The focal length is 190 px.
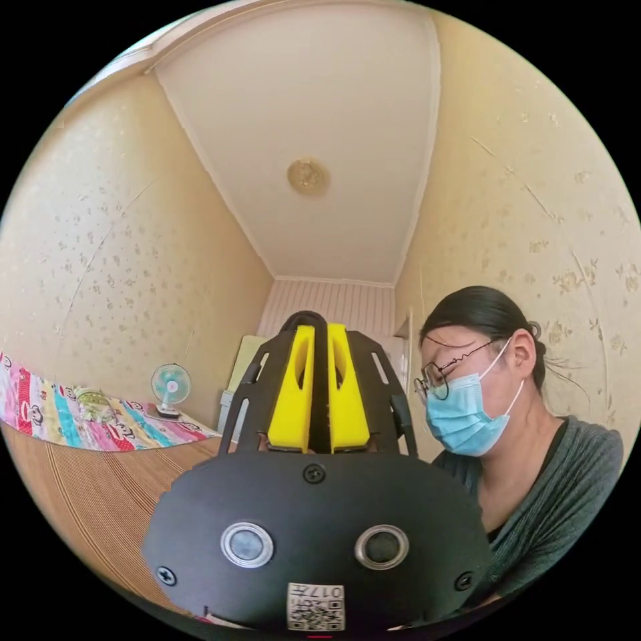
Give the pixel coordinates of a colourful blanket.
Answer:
[100,417]

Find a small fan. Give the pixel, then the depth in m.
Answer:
(170,387), 1.321 m

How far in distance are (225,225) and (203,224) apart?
38.0 cm

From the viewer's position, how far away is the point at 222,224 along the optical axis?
2035 millimetres

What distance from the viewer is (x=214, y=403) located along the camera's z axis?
7.404 ft

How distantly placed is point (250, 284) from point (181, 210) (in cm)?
154.3

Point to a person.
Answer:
(527, 454)

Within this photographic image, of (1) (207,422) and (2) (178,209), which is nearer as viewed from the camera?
(2) (178,209)

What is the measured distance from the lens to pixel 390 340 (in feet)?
9.274

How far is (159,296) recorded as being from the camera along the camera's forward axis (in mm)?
1403

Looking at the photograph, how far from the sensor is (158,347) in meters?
1.439

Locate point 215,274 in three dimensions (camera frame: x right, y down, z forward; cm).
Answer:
(-138.0, -66.5, 210.3)

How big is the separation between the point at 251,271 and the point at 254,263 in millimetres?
147

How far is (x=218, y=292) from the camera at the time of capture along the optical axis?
7.249 feet

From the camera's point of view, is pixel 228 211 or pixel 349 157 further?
pixel 228 211

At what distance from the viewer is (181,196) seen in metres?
1.363

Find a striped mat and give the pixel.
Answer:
[80,501]

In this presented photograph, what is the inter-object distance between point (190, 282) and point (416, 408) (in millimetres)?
2566

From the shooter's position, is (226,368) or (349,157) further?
(226,368)

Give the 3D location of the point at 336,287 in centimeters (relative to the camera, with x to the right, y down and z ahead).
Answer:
(23.3, -69.7, 330.3)

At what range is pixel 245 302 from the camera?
2.774 metres
